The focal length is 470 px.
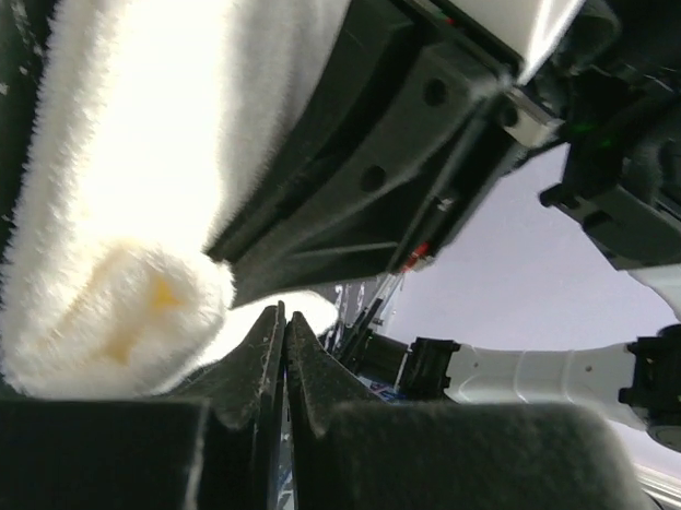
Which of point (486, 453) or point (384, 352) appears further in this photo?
point (384, 352)

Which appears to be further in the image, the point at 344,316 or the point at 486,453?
the point at 344,316

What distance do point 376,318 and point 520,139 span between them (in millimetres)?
592

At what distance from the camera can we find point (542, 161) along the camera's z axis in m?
0.74

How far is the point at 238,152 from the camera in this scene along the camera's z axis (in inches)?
6.74

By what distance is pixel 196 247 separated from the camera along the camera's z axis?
0.531 feet

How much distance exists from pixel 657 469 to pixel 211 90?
885 mm

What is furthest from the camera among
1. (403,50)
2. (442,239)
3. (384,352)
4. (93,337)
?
(384,352)

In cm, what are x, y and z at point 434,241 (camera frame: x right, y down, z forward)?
(3.9, -0.5, 20.3)

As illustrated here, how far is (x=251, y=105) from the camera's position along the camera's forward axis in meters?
0.17

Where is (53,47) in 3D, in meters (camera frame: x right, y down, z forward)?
(-0.067, -0.049, 0.104)

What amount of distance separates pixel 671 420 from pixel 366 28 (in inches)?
15.55

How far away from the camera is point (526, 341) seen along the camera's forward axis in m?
0.88

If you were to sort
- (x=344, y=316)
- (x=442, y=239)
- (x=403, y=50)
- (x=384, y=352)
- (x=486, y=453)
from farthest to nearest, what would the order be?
(x=384, y=352), (x=344, y=316), (x=442, y=239), (x=403, y=50), (x=486, y=453)

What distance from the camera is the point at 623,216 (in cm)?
22.7

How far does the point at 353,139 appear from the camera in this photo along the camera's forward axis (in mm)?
170

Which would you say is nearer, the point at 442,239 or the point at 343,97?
the point at 343,97

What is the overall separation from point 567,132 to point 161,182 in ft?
0.58

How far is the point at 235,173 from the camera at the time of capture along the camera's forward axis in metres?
0.17

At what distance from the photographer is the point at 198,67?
143mm

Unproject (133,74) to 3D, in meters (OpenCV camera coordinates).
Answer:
(-0.054, -0.047, 0.119)

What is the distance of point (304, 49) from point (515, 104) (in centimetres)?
8.6

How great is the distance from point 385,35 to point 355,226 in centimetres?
6.8
